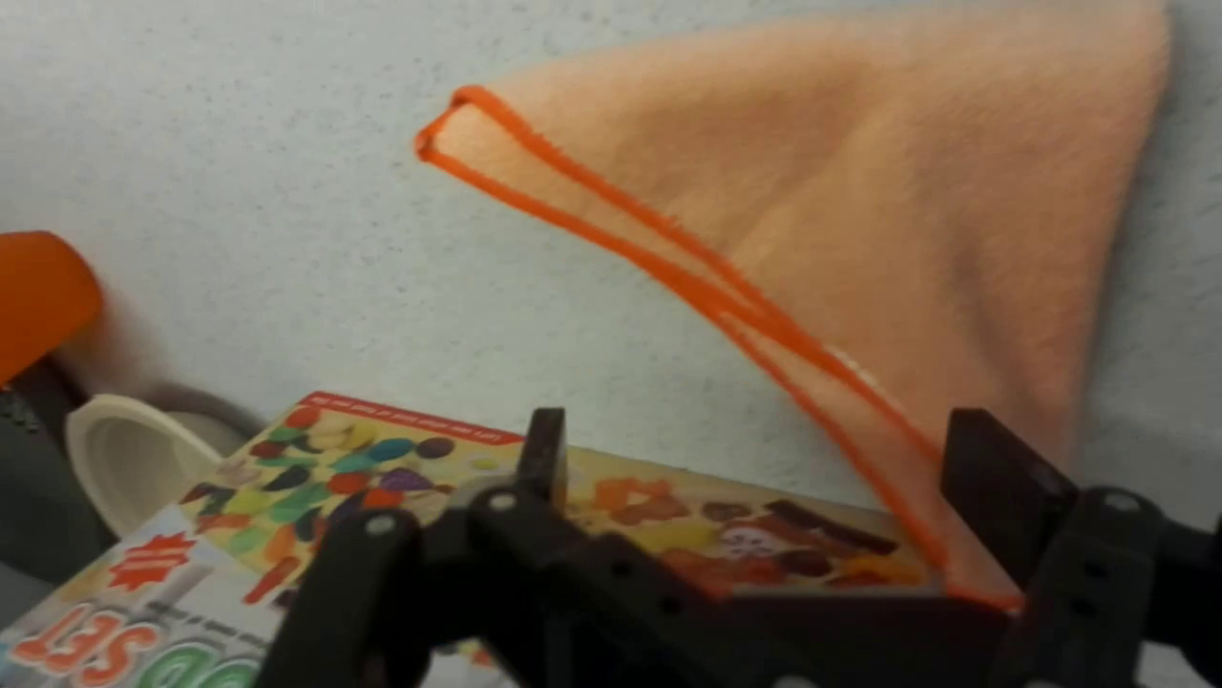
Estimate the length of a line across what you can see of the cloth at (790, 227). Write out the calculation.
Physical size ≈ 20.3 cm
Edge pixels: (422, 130), (1097, 308)
Size in the image = √((1097 - 422)² + (308 - 130)²) = 698 px
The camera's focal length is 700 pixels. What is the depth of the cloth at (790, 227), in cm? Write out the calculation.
Depth = focal length × physical size / size in the image = 700 × 20.3 / 698 = 20.4 cm
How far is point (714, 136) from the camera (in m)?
0.201
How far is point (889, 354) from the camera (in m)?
0.212
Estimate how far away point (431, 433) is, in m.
0.308
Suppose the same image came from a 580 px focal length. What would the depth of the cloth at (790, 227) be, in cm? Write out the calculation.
Depth = focal length × physical size / size in the image = 580 × 20.3 / 698 = 16.9 cm
